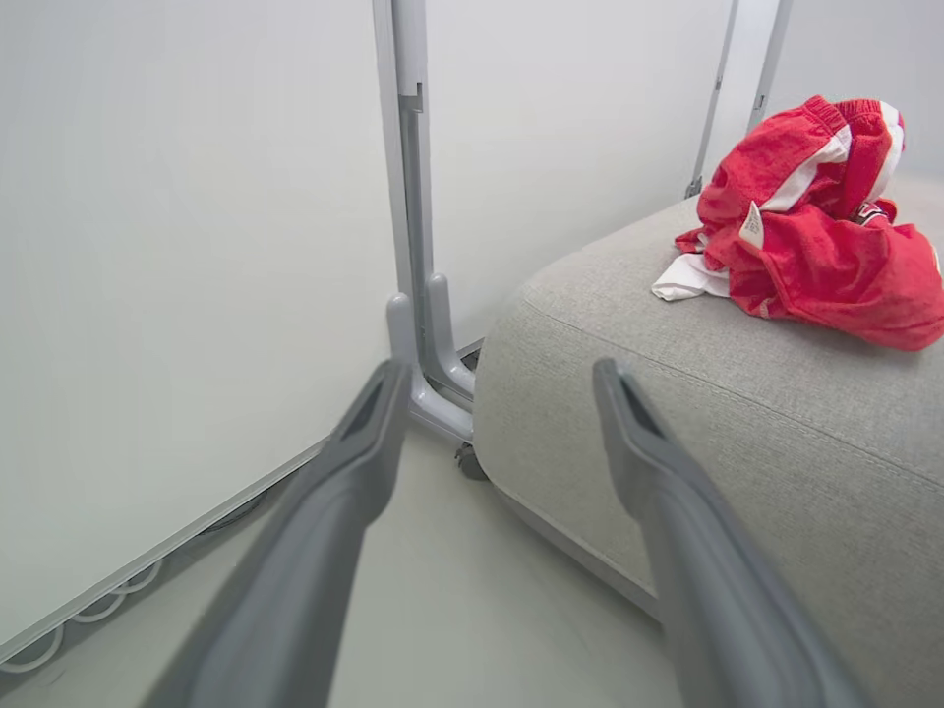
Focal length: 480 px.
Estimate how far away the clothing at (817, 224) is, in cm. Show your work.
Actual span ≈ 17.5 cm
Edges: (797, 320), (844, 101)
Span in the image = √((844 - 797)² + (320 - 101)²) = 224 px
Distance from the camera = focal length × actual span / span in the image = 480 × 17.5 / 224 = 37.5 cm
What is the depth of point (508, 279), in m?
0.890
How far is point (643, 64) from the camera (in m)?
1.003
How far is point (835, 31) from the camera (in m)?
1.117
